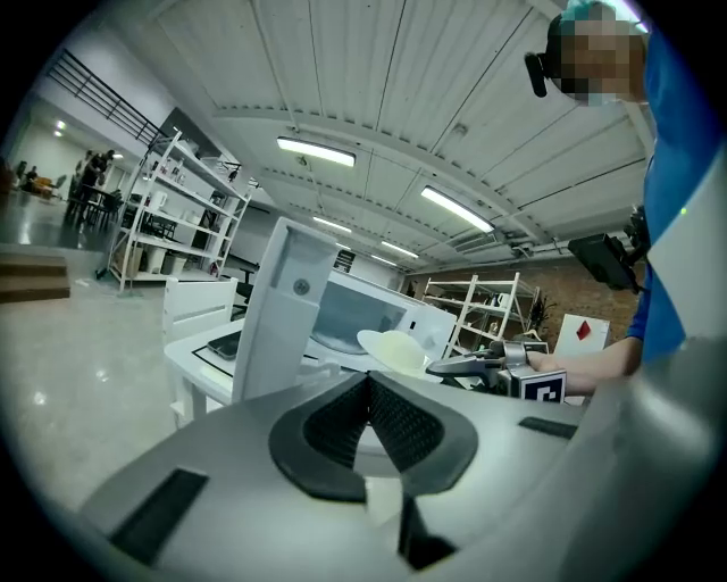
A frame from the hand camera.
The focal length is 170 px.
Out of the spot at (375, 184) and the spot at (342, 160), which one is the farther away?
spot at (375, 184)

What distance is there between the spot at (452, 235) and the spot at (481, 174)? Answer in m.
2.13

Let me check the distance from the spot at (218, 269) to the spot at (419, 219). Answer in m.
4.45

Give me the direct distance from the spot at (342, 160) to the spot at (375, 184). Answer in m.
1.13

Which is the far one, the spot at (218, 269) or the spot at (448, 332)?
spot at (218, 269)

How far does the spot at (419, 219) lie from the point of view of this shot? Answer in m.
3.70

